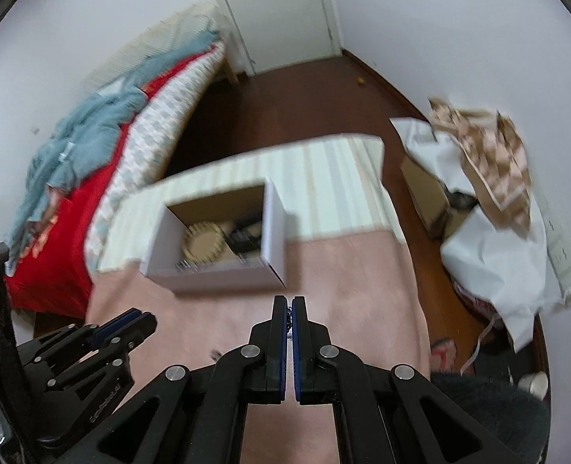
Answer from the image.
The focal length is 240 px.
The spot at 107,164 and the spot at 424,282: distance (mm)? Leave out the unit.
1049
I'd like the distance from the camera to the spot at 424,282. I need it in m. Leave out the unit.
0.64
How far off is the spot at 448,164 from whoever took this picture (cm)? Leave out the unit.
60
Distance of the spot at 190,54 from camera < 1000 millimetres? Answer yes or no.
No.
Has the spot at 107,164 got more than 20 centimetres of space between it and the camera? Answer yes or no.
Yes.
